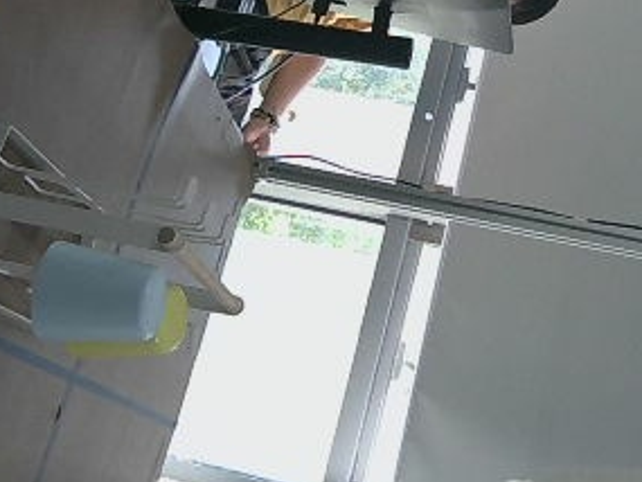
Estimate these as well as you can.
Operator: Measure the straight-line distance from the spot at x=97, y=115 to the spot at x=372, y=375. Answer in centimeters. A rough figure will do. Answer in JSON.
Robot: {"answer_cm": 194}
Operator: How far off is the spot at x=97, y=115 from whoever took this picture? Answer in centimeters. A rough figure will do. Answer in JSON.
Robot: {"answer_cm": 102}
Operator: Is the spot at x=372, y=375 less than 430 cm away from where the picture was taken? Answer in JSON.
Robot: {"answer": true}
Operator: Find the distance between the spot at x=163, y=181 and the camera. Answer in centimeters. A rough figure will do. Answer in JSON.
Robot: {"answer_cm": 122}
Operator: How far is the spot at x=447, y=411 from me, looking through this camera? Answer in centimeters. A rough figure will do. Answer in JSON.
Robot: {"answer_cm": 263}
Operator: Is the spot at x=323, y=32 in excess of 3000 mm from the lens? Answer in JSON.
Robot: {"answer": false}
